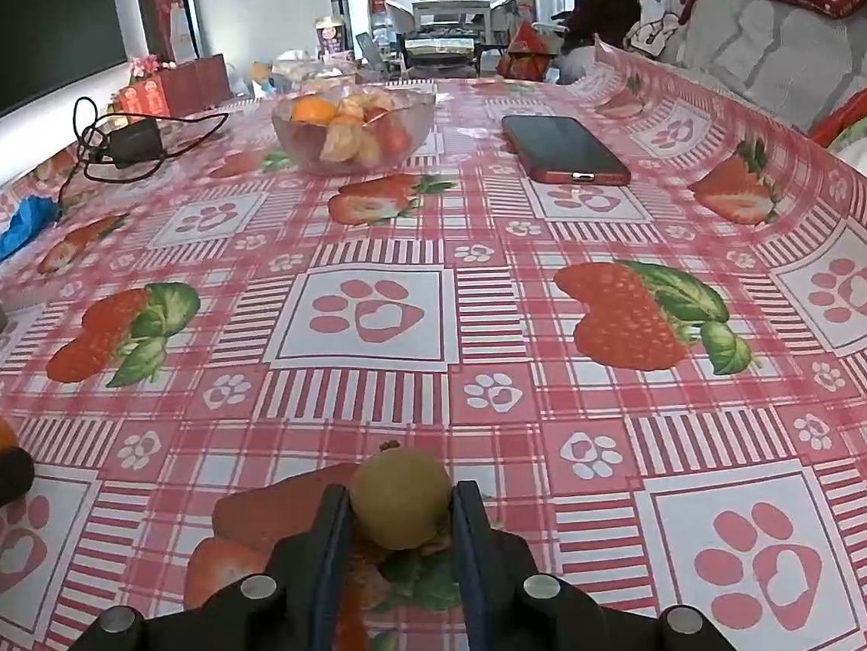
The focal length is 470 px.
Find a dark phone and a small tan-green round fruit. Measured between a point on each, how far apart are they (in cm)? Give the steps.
Dark phone: pixel (560, 150), depth ≈ 31.9 cm
Small tan-green round fruit: pixel (398, 489), depth ≈ 11.0 cm
Difference in the image plane ≈ 23.3 cm
Depth difference = 31.9 - 11.0 = 20.9 cm
Distance = √(difference in the image plane² + depth difference²) = √(23.3² + 20.9²) = 31.3 cm
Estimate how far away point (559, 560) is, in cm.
11.5
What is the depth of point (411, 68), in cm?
81.3
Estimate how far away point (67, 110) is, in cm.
180.2
